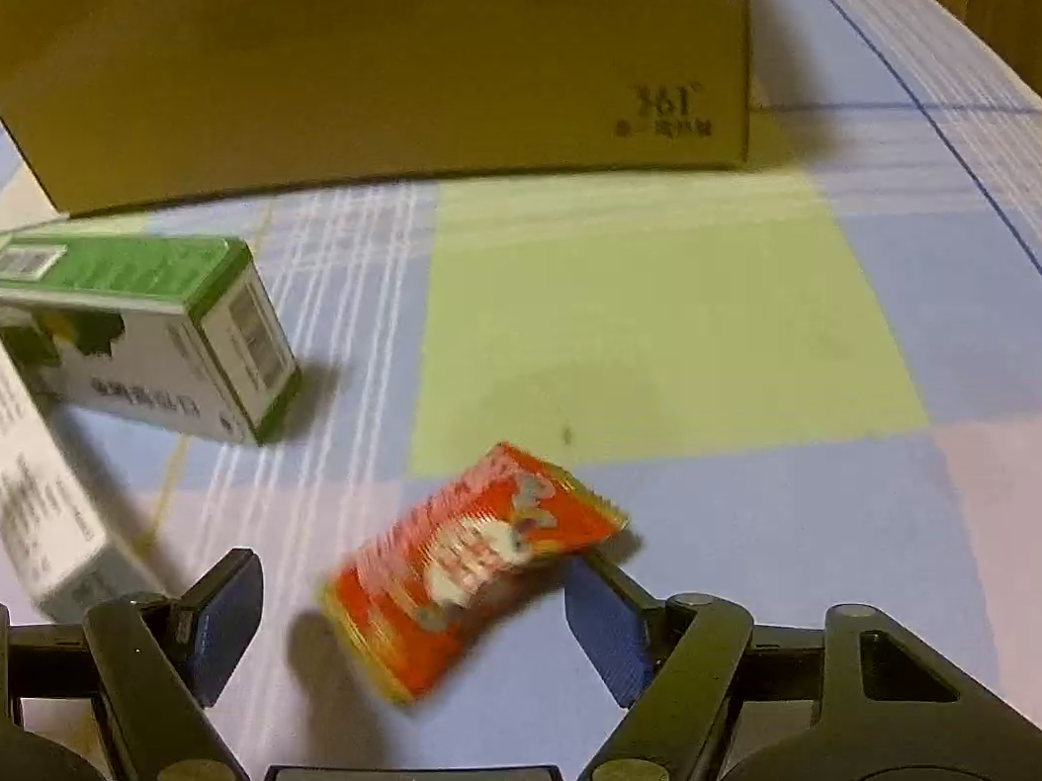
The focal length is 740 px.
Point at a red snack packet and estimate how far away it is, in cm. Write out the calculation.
Location: (475, 569)
Endpoints: (352, 654), (567, 474)
Apparent span = sqrt((567 - 352)^2 + (654 - 474)^2) = 280 px
Real span: about 6.5 cm
Distance from the camera = focal length * real span / apparent span = 740 * 6.5 / 280 = 17.2 cm
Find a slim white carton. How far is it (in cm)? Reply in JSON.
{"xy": [39, 485], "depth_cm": 17.7}
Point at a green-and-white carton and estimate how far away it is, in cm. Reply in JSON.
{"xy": [148, 337], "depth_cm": 20.1}
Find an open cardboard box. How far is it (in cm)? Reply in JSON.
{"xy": [376, 31], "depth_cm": 24.7}
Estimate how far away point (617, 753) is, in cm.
6.1
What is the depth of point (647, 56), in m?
0.232
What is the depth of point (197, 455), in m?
0.227
